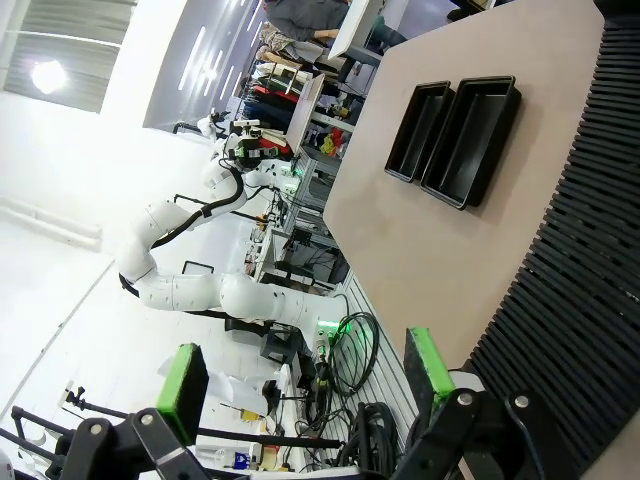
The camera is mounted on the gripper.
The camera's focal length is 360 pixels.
Query: please estimate depth for point column 59, row 210
A: 8 ft
B: 13 ft
Result: B
Query: point column 545, row 335 vs point column 334, row 275, which is further away
A: point column 334, row 275
B: point column 545, row 335
Result: A
Query: Let me know the depth of point column 202, row 151.
A: 6 ft
B: 3 ft
C: 13 ft
D: 29 ft
Result: C
Query: Determine whether point column 170, row 94 is positioned farther from the camera than point column 371, row 447.
A: No
B: Yes
Result: B
Query: Can you tell if point column 55, row 363 is more than 4 ft away from the camera?
A: No
B: Yes
Result: B
